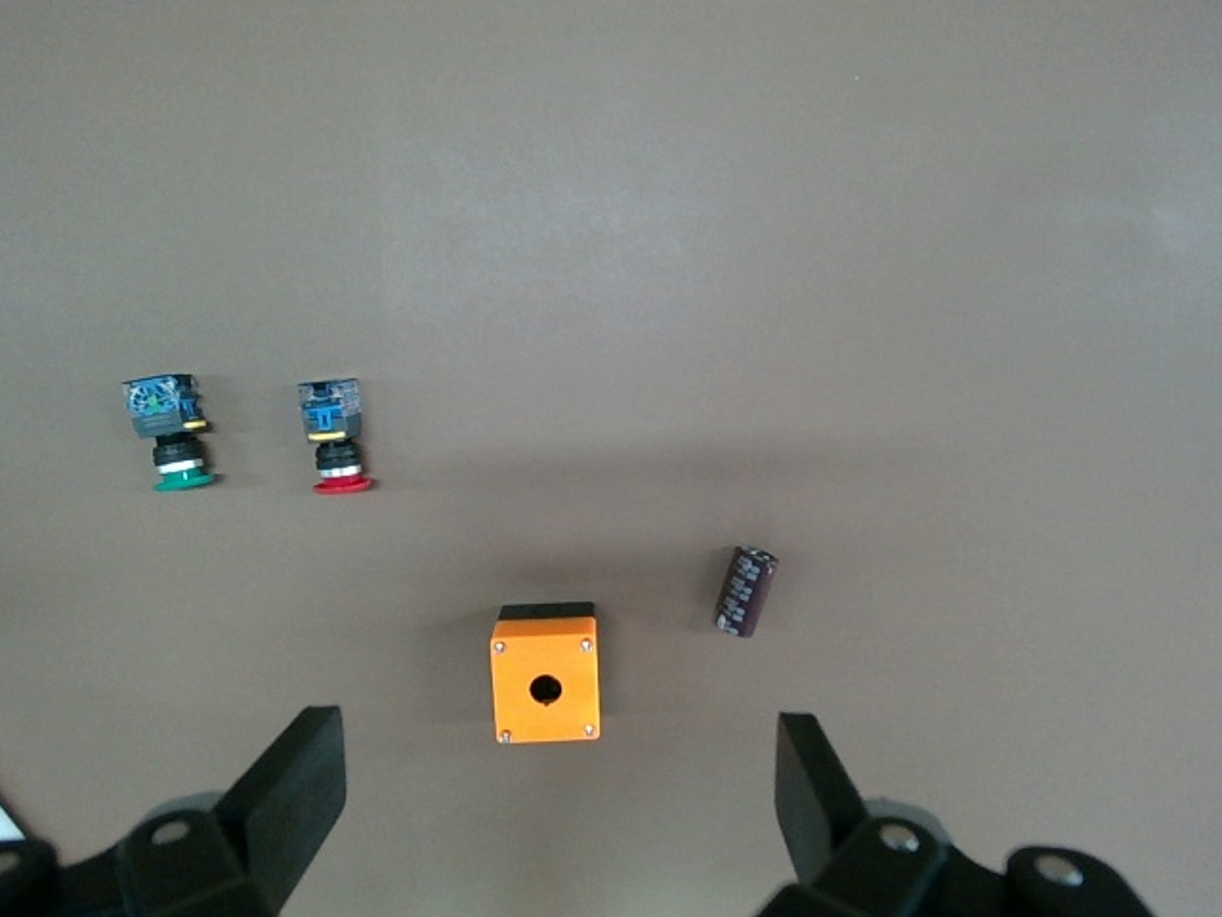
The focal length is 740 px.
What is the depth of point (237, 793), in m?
0.12
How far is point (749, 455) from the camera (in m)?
0.55
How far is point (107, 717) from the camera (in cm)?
56.4
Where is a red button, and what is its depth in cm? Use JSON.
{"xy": [340, 440], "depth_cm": 50.3}
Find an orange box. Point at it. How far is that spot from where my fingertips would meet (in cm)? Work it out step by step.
Where the fingertips would meet: at (567, 730), depth ≈ 16.4 cm
Orange box: at (545, 673), depth ≈ 50.6 cm
Forward = object depth - fingertip depth = 50.6 - 16.4 = 34.2 cm
Right of the fingertips ≈ -3.8 cm
Down from the fingertips ≈ 8.6 cm
Distance = √(forward² + right² + down²) = √(34.2² + (-3.8)² + 8.6²) = 35.5 cm
